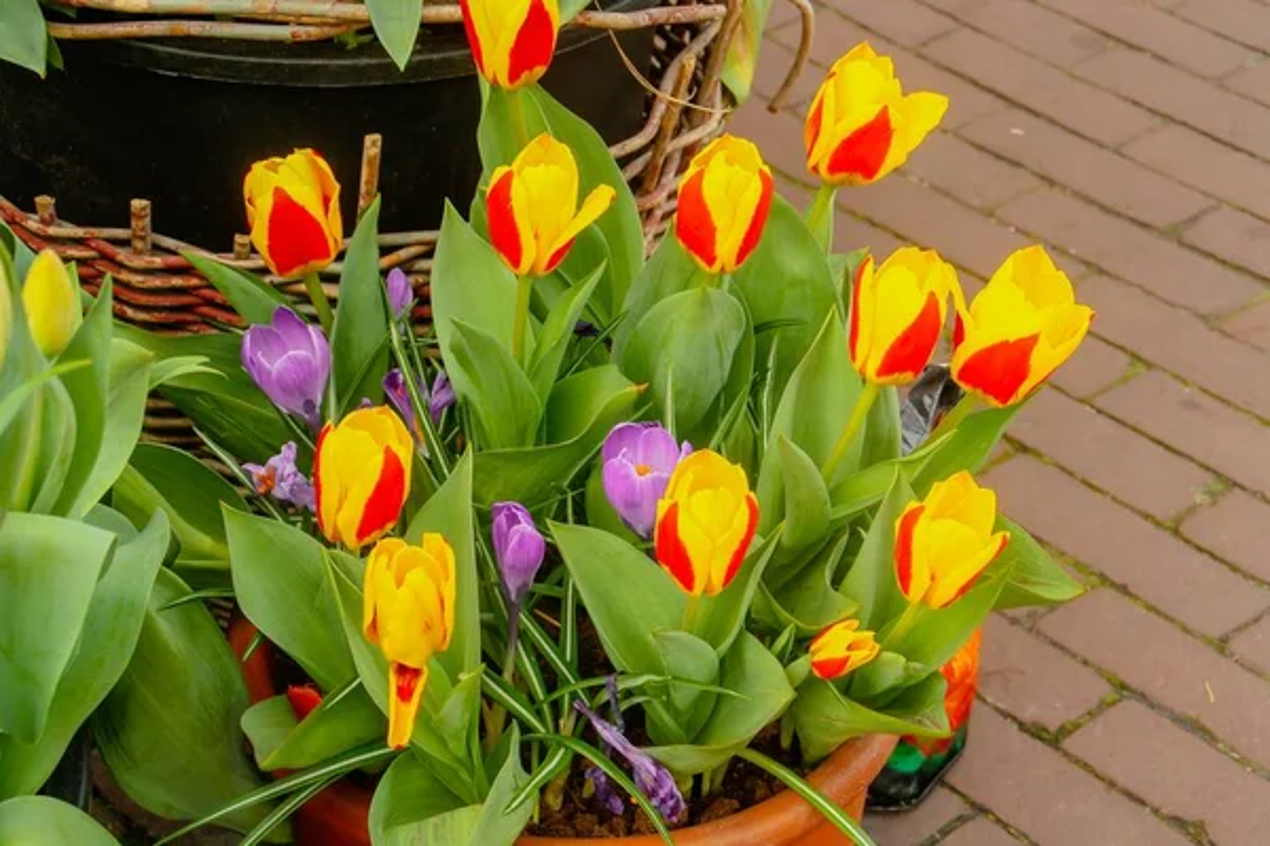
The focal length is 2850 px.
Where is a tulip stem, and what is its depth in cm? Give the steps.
Pixel: (849, 430)
Endpoints: (826, 481), (875, 383)
Apparent span = √((875 - 826)² + (481 - 383)²) = 110 px
True span ≈ 4.2 cm
Distance = focal length × true span / apparent span = 2850 × 4.2 / 110 = 108.8 cm
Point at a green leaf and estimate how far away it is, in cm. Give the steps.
Pixel: (178, 715)
Endpoints: (164, 569), (189, 817)
Apparent span = √((189 - 164)² + (817 - 569)²) = 249 px
True span ≈ 9.5 cm
Distance = focal length × true span / apparent span = 2850 × 9.5 / 249 = 108.7 cm
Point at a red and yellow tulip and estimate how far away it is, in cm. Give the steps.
Pixel: (409, 620)
Endpoints: (401, 747), (424, 536)
Apparent span = √((424 - 401)² + (747 - 536)²) = 212 px
True span ≈ 7.2 cm
Distance = focal length × true span / apparent span = 2850 × 7.2 / 212 = 96.8 cm
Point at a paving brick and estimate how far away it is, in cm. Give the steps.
Pixel: (1125, 546)
Endpoints: (989, 470), (1252, 618)
Apparent span = √((1252 - 989)² + (618 - 470)²) = 302 px
True span ≈ 18.4 cm
Distance = focal length × true span / apparent span = 2850 × 18.4 / 302 = 173.6 cm
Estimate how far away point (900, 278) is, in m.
1.02
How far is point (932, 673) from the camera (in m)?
1.13
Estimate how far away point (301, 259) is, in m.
1.12
